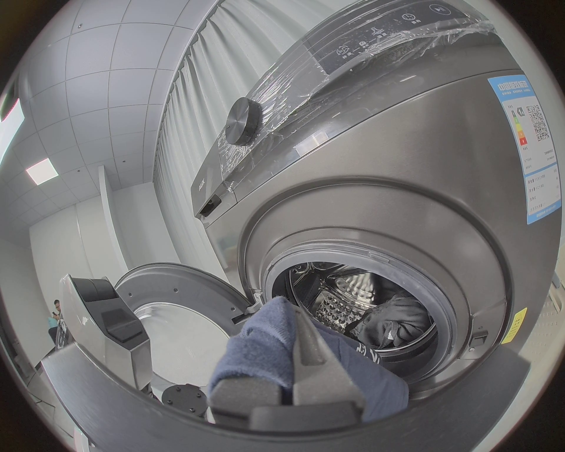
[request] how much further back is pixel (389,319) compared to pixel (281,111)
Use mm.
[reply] around 159 millimeters
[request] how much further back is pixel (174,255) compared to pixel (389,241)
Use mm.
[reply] around 3168 millimeters
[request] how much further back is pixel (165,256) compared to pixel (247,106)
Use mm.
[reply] around 3014 millimeters
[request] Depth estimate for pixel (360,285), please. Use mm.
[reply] around 496 millimeters
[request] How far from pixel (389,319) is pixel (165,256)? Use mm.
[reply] around 4294 millimeters
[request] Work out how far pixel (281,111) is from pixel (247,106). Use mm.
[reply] around 45 millimeters
